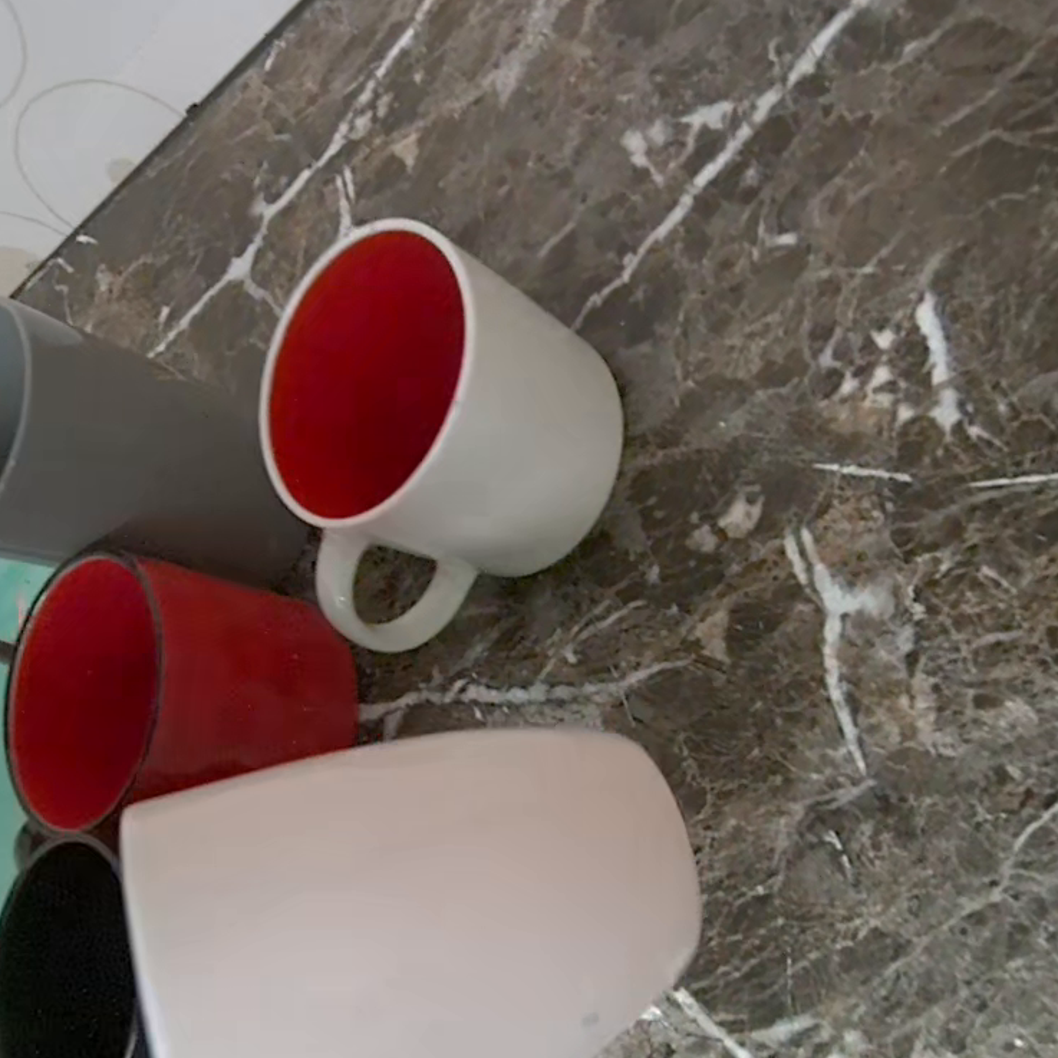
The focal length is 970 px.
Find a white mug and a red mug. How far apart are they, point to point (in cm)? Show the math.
White mug: pixel (477, 435), depth ≈ 26.1 cm
Red mug: pixel (180, 681), depth ≈ 29.9 cm
Difference in the image plane ≈ 11.9 cm
Depth difference = 29.9 − 26.1 = 3.8 cm
Straight-line distance = √(difference in the image plane² + depth difference²) = √(11.9² + 3.8²) = 12.5 cm
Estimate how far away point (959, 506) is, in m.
0.27
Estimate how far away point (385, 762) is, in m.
0.19
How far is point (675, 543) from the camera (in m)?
0.31
